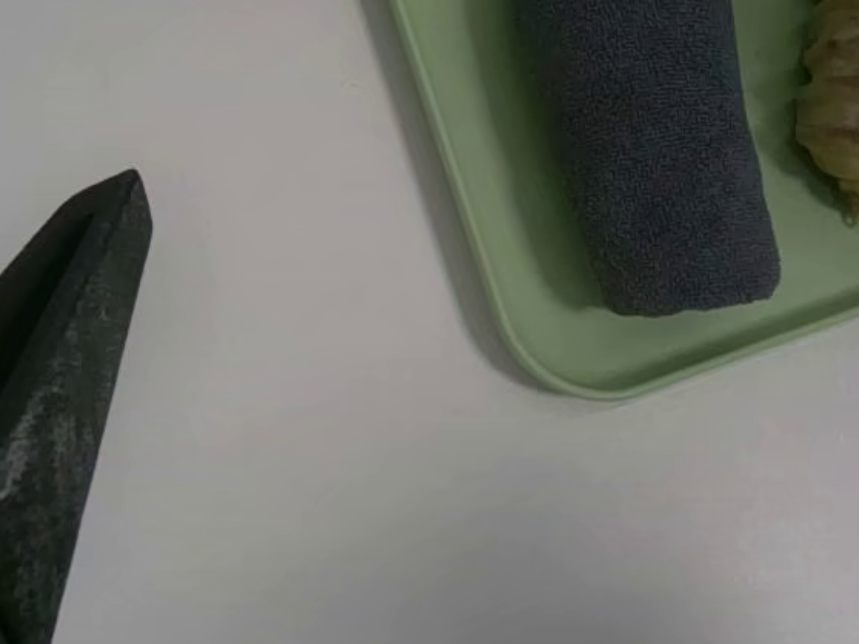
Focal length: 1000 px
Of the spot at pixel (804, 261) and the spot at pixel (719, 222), the spot at pixel (719, 222) is higher.
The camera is 29.5 centimetres above the table.
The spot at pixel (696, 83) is 5.0 centimetres above the table.
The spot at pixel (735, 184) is 4.8 centimetres above the table.
